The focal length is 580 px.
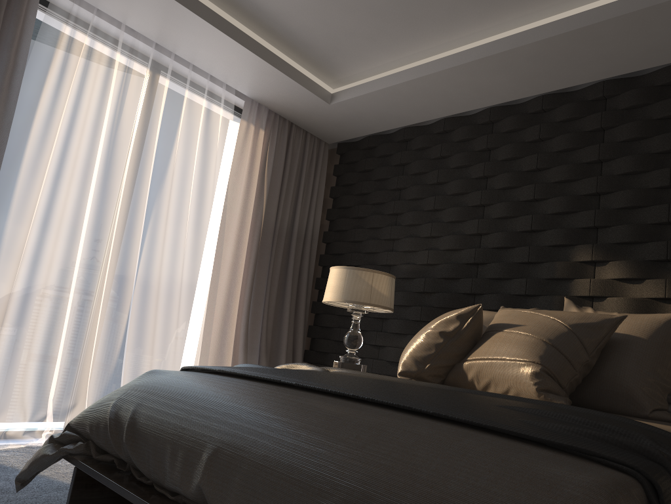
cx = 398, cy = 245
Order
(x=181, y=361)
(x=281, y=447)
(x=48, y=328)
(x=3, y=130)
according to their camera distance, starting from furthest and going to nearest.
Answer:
(x=181, y=361) > (x=48, y=328) > (x=3, y=130) > (x=281, y=447)

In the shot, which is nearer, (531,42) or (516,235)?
(531,42)

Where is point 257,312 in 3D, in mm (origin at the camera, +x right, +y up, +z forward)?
(-1068, -502, 4363)

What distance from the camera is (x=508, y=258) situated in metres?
3.63

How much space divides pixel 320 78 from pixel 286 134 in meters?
0.60

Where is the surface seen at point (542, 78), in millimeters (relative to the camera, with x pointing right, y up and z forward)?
(879, 1022, 3516)

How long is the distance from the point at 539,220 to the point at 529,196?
184 millimetres

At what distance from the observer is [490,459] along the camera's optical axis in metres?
1.10

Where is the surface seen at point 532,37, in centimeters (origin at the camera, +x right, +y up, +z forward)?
(73, 115, 316)

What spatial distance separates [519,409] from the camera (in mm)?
1508

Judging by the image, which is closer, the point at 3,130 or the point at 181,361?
the point at 3,130

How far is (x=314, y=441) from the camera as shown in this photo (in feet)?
4.26

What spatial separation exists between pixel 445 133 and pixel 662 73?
1548 mm

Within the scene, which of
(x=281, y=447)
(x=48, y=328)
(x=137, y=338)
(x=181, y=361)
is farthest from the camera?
(x=181, y=361)

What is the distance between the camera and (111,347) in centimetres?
351

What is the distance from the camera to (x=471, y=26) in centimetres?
340

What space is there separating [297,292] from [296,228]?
532mm

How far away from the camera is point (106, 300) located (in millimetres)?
3540

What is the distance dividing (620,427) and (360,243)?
3.38 m

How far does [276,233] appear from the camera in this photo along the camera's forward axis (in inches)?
180

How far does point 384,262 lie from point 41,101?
2.37 m

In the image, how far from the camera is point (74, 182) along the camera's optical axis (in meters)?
3.33

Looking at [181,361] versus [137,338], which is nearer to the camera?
[137,338]
